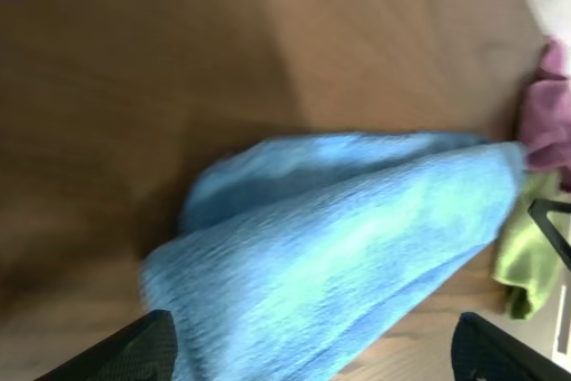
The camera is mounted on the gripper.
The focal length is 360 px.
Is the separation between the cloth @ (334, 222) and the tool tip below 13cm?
yes
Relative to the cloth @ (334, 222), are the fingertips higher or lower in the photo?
lower
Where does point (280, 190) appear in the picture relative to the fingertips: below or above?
above
